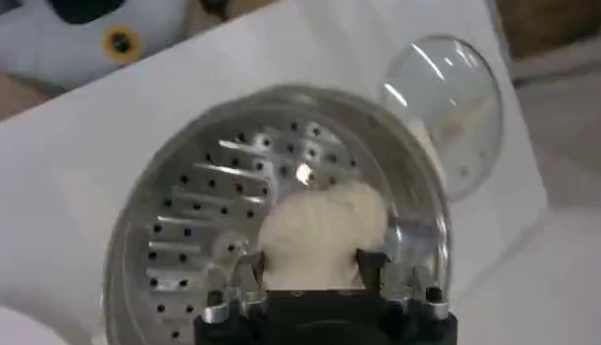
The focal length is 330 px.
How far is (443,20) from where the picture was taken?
60.2 cm

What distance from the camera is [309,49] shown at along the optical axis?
49.4 cm

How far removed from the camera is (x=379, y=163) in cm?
35.0

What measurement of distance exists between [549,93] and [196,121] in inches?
59.66

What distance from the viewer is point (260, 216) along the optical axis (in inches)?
12.28

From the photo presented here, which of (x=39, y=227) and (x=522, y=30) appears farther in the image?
(x=522, y=30)

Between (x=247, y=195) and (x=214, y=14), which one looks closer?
(x=247, y=195)

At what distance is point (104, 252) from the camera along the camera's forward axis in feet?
1.27

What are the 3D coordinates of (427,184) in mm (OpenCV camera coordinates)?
(117, 11, 305)

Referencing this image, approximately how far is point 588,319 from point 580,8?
1.34 m

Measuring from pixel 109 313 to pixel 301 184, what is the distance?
19.2 centimetres

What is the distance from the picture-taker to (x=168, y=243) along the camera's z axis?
0.28 meters

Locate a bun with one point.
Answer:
(320, 228)

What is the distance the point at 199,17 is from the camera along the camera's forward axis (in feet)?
3.87

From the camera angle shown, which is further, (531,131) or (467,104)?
(531,131)

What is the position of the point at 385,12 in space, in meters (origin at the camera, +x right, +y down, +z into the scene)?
(0.140, -0.264, 0.549)

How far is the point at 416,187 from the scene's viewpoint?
321 mm

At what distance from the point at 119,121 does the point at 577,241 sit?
808mm
